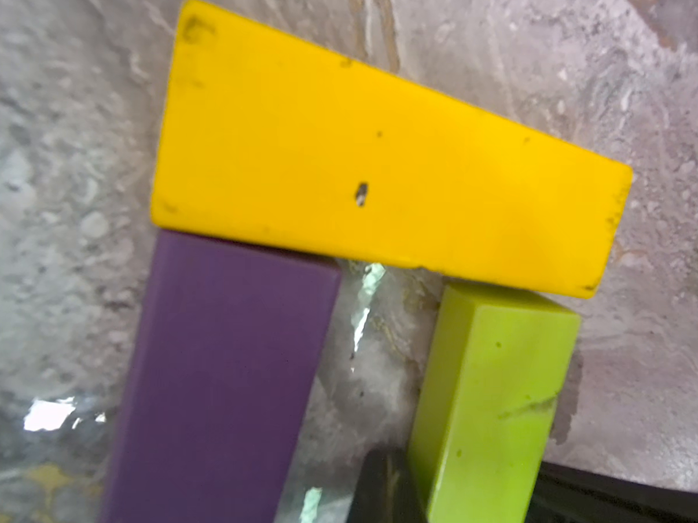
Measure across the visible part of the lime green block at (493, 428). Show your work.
Real size: about 3.2 cm
Opposite edges: (417, 410), (546, 441)
Size in the image = sqrt((546 - 417)^2 + (441 - 410)^2) = 133 px
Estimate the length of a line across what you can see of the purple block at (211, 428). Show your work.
Real size: about 2.8 cm
Opposite edges: (121, 409), (294, 447)
Size in the image = sqrt((294 - 121)^2 + (447 - 409)^2) = 177 px
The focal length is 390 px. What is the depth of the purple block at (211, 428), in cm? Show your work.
Distance = focal length * real size / size in the image = 390 * 2.8 / 177 = 6.2 cm
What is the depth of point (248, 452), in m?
0.068
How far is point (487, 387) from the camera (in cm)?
8.5
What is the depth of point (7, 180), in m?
0.060
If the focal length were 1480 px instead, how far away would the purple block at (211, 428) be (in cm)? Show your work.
Distance = focal length * real size / size in the image = 1480 * 2.8 / 177 = 23.4 cm
